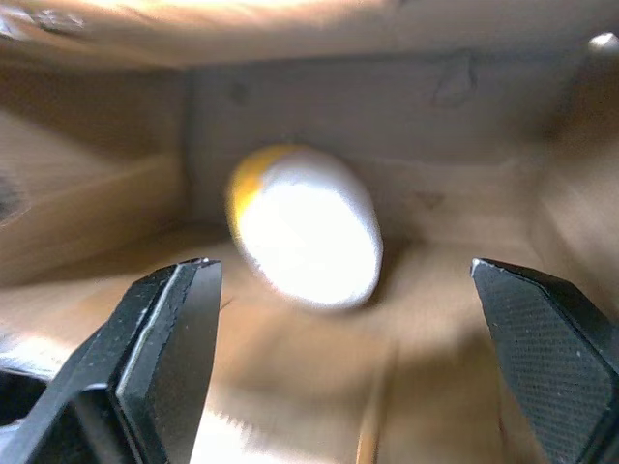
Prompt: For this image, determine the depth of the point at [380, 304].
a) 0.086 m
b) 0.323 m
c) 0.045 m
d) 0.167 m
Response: d

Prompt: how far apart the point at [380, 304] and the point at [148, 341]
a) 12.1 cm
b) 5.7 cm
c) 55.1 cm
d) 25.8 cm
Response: a

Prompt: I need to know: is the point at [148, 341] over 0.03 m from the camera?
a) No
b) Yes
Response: b

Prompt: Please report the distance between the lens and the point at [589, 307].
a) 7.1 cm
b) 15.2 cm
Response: a

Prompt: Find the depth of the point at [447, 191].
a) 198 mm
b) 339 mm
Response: a

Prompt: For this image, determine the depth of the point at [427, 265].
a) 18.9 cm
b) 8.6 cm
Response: a

